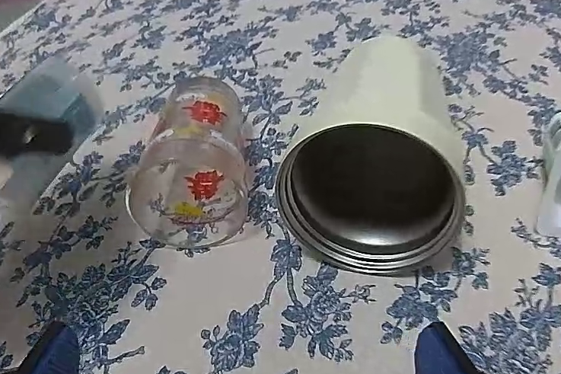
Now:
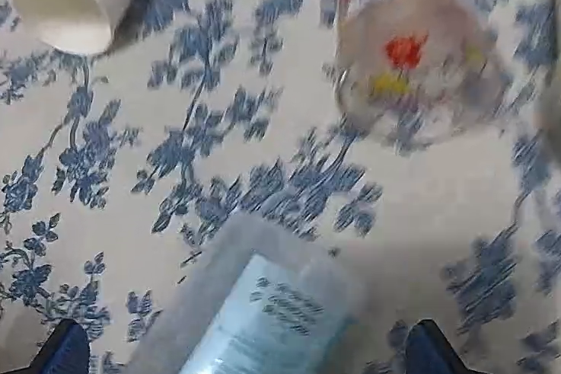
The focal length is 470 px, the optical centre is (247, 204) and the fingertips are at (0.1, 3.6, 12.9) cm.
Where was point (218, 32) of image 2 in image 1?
[87, 177]
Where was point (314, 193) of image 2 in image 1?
[122, 283]
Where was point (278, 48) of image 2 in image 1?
[122, 189]
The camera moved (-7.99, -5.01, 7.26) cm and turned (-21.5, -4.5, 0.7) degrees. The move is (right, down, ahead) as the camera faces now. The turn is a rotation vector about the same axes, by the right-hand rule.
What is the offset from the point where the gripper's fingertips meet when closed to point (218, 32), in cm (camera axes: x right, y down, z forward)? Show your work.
Match in image 1: (87, 177)
Lens distortion: too large to triangulate
Estimated depth: about 24.6 cm
Right of the camera: about -1.6 cm
Down from the camera: about -9.5 cm
From the fingertips = (right, down, depth) - fingertips = (-1.6, -9.5, 24.6) - (0.1, 3.6, 12.9) = (-1.7, -13.1, 11.7) cm
Would closing now pinch that exact spot? no
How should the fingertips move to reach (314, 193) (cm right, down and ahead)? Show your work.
Match in image 1: (122, 283)
Lens distortion: small
Corrected for the turn = (122, 283) rotated by (21.5, 4.5, -0.7) degrees = (160, 106)
Shift in x = 160 - 314 = -154 px
Pixels from centre = 160 - 247 = -87 px
Depth = (focal length * move right - pixels from centre * move ahead) / shift = (470 * (-7.99) - (-87) * 7.26) / (-154) = (-3755.3 - (-631.62)) / (-154) = -3123.68 / (-154) = 20.3 cm
Right of the camera = (x - centre x) * depth / focal length = (314 - 247) * 20.3 / 470 = 2.9 cm
Down from the camera = (y - centre y) * depth / focal length = (193 - 204) * 20.3 / 470 = -0.5 cm
From the fingertips = (right, down, depth) - fingertips = (2.9, -0.5, 20.3) - (0.1, 3.6, 12.9) = (2.8, -4.1, 7.4) cm
Would closing now pinch that exact spot? no
